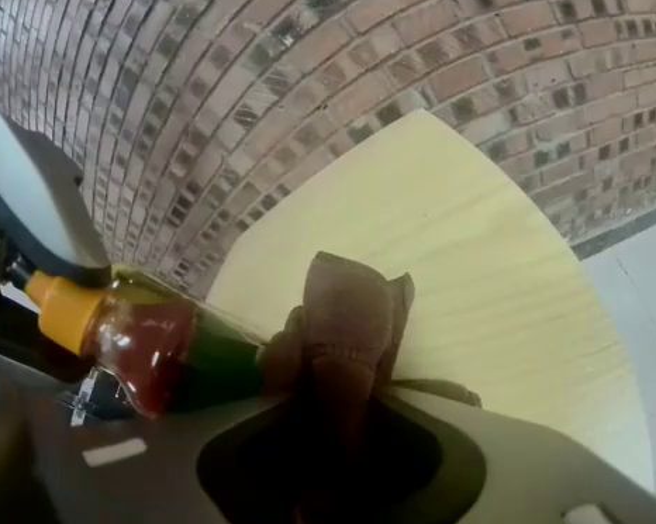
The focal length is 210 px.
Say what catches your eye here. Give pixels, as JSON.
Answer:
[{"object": "bottle", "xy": [156, 350]}]

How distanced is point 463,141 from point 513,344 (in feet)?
0.72

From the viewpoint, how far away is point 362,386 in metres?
0.08

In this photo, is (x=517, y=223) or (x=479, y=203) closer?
(x=517, y=223)

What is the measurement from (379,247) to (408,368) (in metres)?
0.11

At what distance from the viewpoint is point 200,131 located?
0.42 meters

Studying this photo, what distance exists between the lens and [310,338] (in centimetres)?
9.3

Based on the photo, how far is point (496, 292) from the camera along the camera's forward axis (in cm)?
9.5

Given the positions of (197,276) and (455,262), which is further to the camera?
(197,276)

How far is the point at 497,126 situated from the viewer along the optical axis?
0.32 meters

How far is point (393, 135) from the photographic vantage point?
0.33m

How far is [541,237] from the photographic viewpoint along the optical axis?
0.09 m

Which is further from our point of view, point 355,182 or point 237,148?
point 237,148

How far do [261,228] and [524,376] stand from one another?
20.85 inches

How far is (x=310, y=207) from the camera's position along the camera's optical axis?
367 mm

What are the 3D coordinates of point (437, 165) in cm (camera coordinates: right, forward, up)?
(11.3, 19.9, 10.4)

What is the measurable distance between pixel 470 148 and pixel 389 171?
0.341 feet

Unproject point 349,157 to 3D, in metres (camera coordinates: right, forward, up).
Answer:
(0.040, 0.397, 0.207)
